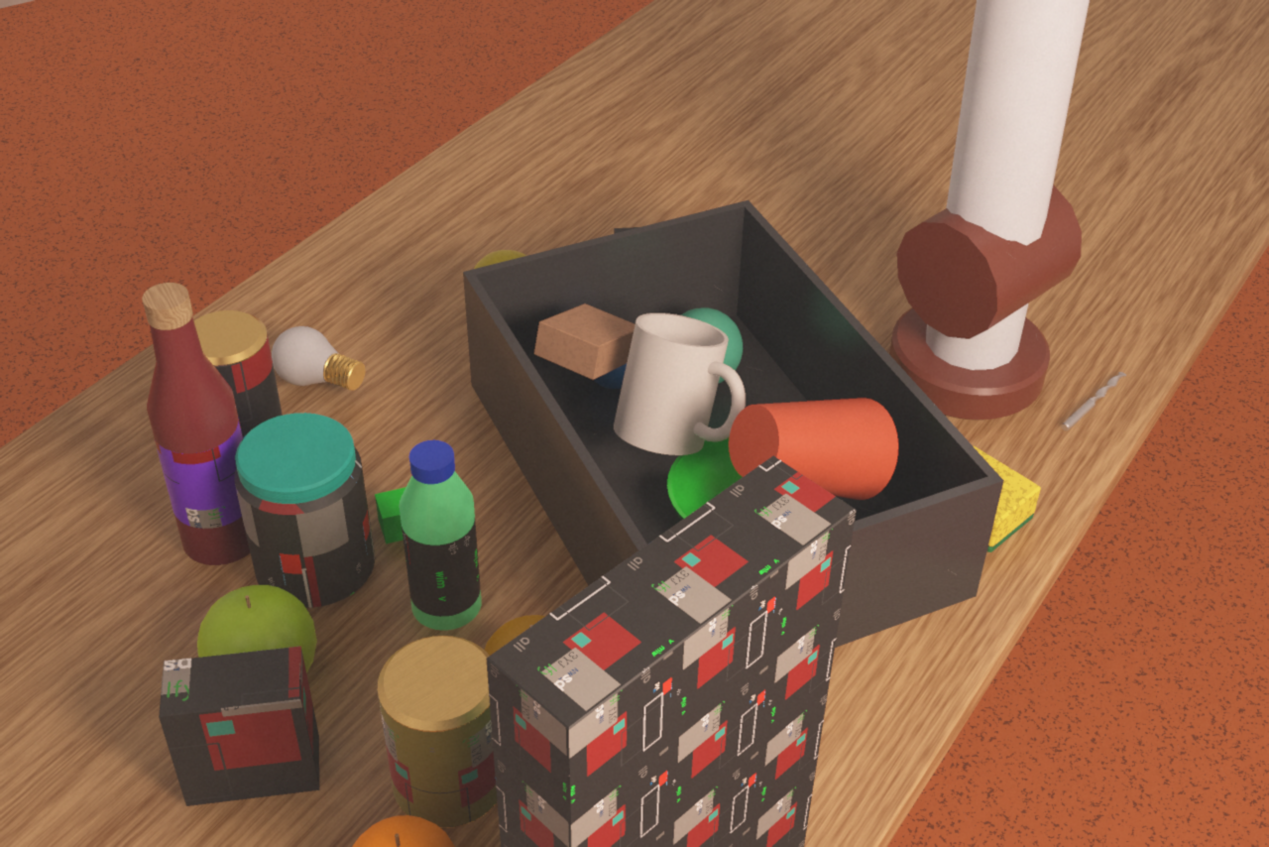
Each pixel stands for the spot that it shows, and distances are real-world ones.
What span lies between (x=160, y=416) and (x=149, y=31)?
2589 millimetres

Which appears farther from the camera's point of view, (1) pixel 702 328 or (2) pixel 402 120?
(2) pixel 402 120

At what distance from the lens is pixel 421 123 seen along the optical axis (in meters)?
3.125

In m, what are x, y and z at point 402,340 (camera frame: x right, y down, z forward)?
(-0.206, -0.073, 1.367)

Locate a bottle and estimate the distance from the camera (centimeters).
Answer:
(439,540), 105.6 centimeters

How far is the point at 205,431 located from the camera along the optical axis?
1078 millimetres

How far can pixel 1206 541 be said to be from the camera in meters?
2.276

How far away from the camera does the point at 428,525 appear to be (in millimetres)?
1048

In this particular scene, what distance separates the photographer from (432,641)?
38.12 inches

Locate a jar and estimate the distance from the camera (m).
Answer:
[305, 508], 1.062 m

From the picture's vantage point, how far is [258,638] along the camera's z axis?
1.023 metres

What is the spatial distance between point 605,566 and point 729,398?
266 mm

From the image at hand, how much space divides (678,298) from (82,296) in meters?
1.667

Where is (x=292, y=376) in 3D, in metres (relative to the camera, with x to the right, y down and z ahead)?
(-0.286, -0.039, 1.292)

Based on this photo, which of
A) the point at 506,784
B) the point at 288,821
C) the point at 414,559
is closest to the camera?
the point at 506,784

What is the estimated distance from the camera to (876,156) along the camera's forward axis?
160.5cm

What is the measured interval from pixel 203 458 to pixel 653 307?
16.91 inches

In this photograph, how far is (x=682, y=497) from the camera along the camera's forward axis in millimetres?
1194

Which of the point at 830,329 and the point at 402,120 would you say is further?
the point at 402,120
